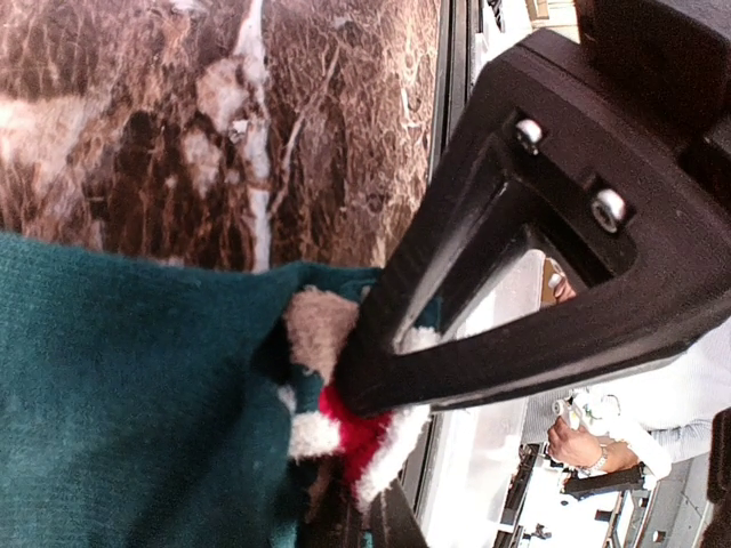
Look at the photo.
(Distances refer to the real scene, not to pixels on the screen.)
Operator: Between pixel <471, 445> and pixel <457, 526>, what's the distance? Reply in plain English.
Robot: Best guess: 72 millimeters.
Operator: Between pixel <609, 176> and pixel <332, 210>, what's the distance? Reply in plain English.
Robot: Best guess: 64 millimeters.
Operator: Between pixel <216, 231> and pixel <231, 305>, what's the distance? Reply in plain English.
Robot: Best guess: 14 millimeters.
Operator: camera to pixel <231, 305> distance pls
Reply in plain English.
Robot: I'd say 62 millimeters.
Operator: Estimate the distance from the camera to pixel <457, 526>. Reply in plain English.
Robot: Estimated at 238 millimeters.
